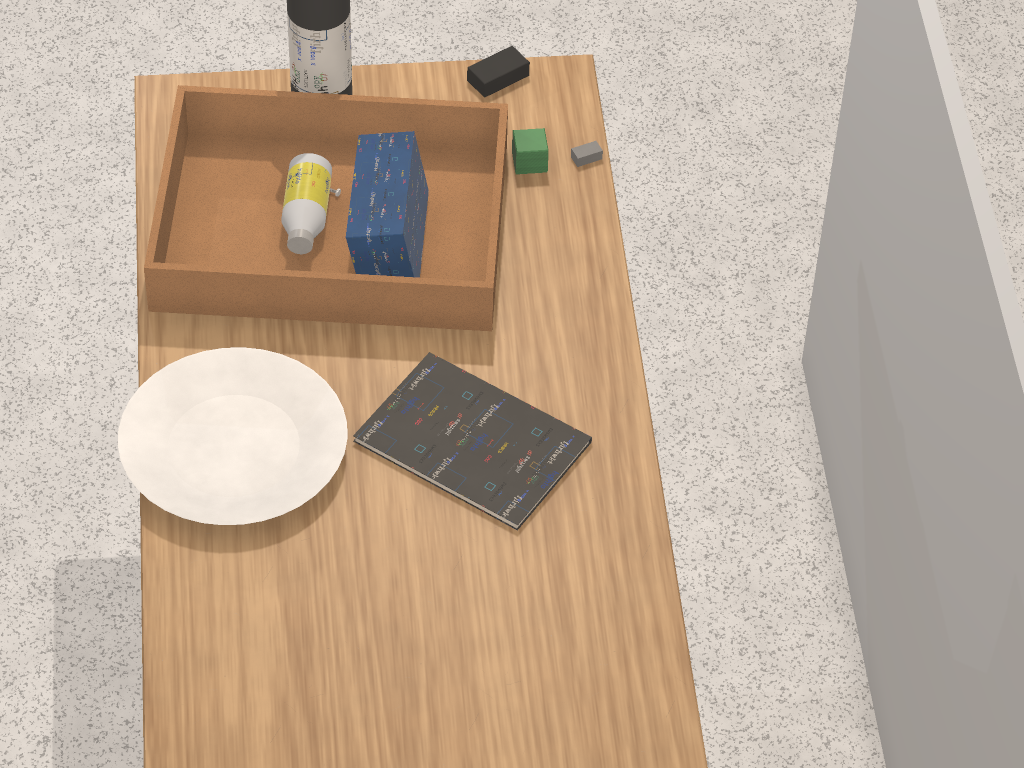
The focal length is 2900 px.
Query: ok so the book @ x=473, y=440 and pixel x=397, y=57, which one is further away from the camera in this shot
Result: Pixel x=397, y=57.
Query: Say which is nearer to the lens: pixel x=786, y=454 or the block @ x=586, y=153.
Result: The block @ x=586, y=153.
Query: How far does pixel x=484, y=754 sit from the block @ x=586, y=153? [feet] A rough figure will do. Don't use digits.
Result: Three feet.
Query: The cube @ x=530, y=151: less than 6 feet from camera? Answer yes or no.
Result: No.
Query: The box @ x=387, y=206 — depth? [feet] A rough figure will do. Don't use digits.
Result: Eleven feet.
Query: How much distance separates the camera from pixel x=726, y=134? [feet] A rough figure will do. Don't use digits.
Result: Fifteen feet.
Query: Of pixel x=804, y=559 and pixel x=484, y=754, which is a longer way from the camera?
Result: Pixel x=804, y=559.
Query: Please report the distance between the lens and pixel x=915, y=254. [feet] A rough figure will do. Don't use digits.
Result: Eleven feet.
